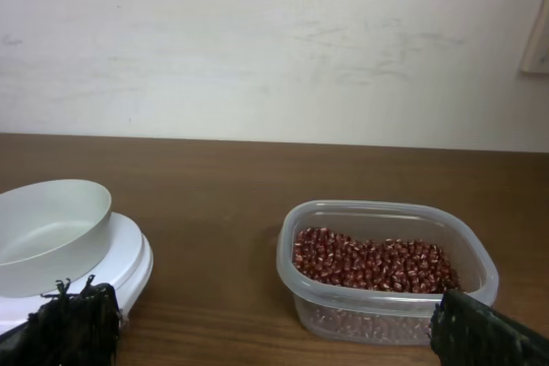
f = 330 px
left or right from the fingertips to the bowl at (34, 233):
left
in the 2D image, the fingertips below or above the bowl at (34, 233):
below
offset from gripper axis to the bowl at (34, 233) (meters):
left 0.242; down 0.107
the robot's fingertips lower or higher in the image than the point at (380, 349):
higher
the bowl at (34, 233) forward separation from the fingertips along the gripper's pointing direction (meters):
0.196
